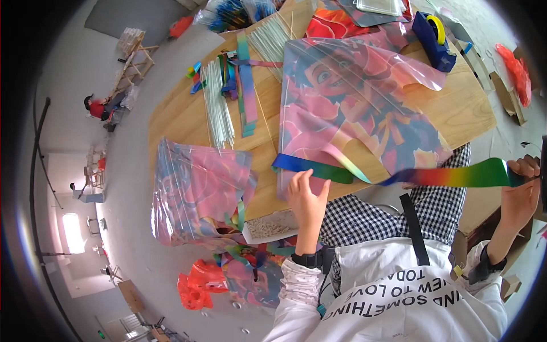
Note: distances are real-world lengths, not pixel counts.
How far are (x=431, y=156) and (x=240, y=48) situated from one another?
742 millimetres

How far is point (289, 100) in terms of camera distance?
470mm

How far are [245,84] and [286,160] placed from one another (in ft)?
1.007

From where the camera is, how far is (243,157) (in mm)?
521

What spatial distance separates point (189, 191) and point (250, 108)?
377mm

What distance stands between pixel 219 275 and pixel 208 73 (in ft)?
4.378

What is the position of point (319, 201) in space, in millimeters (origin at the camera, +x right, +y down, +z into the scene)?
(72, 60, 389)

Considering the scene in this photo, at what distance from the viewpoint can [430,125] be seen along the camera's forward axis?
1.128ft

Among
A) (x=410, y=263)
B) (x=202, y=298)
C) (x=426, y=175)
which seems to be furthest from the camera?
(x=202, y=298)

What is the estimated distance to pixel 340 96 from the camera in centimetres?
43.2

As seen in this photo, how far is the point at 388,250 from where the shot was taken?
346mm

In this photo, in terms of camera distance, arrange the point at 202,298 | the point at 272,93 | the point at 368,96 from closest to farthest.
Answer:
the point at 368,96 → the point at 272,93 → the point at 202,298

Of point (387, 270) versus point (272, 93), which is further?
point (272, 93)

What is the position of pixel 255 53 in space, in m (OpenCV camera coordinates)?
(-0.117, -0.446, 0.520)

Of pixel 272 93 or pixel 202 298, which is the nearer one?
pixel 272 93

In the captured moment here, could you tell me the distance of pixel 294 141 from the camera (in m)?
0.470

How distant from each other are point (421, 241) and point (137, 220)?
2.382 metres

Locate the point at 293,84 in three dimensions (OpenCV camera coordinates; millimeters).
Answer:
(16, -265, 466)

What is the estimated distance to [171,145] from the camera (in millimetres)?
635

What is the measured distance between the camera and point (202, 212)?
57.4 cm

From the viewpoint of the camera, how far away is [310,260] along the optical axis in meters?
0.354

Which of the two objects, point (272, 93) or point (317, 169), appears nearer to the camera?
point (317, 169)

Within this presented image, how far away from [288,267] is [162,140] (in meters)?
0.768
